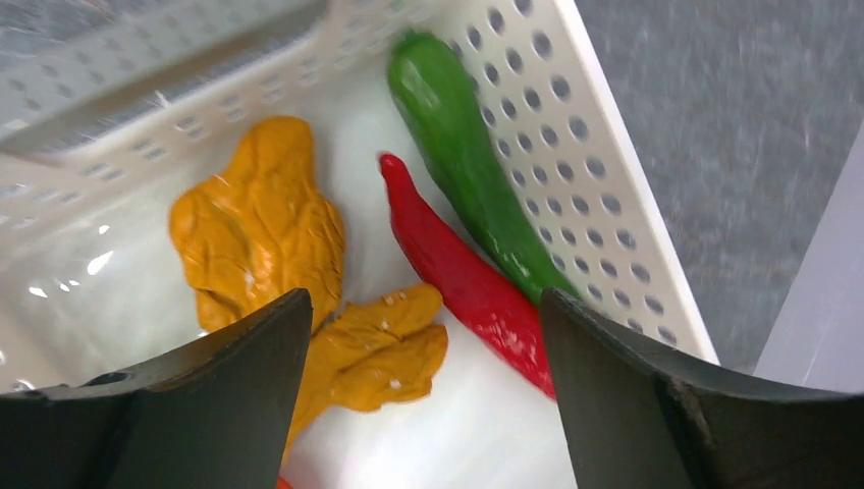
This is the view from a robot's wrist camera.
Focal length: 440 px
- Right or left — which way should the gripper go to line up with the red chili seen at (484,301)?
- Right
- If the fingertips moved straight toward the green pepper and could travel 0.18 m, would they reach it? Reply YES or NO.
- YES
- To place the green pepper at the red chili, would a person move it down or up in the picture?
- Down
